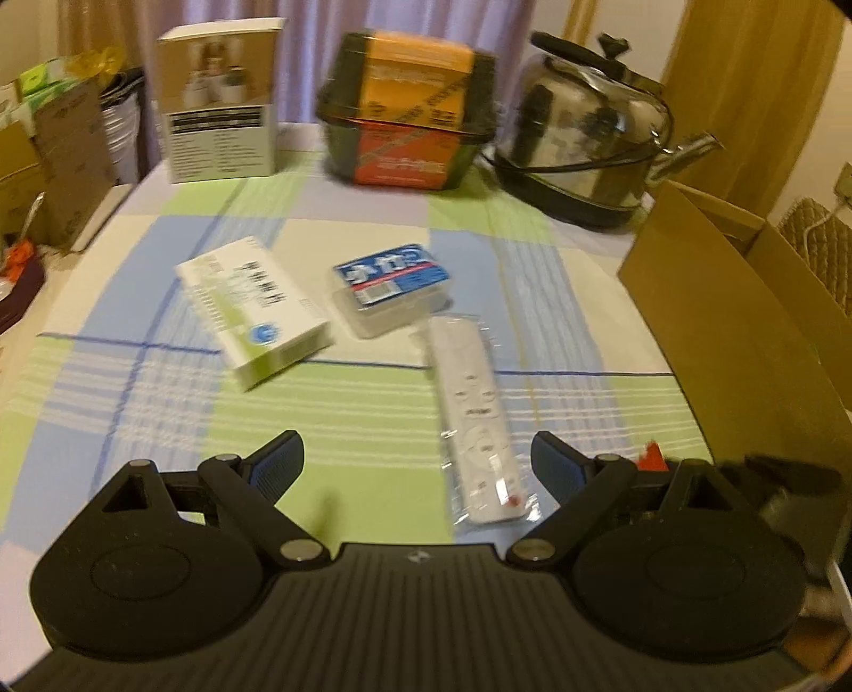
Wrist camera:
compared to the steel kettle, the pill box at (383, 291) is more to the left in this shot.
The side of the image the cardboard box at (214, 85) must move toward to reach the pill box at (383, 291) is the right.
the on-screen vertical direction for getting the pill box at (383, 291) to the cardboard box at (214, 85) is up
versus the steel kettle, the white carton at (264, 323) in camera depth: closer
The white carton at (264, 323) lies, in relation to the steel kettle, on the left side of it in the image.
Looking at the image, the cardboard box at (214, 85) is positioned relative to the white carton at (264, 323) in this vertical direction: up.
